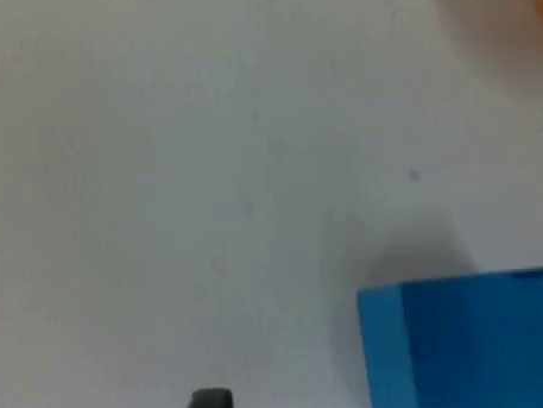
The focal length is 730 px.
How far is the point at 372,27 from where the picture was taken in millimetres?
284

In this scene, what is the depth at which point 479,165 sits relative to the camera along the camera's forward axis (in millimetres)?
276

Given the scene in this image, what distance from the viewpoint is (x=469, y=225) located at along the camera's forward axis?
26.9 cm

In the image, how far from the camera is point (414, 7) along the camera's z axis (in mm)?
289

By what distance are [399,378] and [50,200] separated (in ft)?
0.42

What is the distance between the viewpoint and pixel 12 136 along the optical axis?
252 mm

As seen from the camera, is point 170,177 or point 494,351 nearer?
point 494,351

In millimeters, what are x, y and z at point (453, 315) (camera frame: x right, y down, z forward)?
(52, 32, 209)

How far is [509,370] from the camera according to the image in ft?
0.68

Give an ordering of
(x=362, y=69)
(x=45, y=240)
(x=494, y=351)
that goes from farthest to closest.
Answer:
(x=362, y=69) → (x=45, y=240) → (x=494, y=351)

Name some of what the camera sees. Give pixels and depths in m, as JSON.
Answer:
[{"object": "blue cube", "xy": [471, 357], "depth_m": 0.206}]

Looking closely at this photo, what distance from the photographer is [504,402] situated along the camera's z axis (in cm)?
20.4

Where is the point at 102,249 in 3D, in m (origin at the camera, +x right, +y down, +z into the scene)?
(-0.057, 0.015, 0.246)

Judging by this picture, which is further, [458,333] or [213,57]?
[213,57]

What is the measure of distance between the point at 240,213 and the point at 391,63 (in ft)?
0.27

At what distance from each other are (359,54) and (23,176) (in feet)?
0.43

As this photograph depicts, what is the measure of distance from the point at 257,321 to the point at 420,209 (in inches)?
2.87

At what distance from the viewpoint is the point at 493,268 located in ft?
0.88
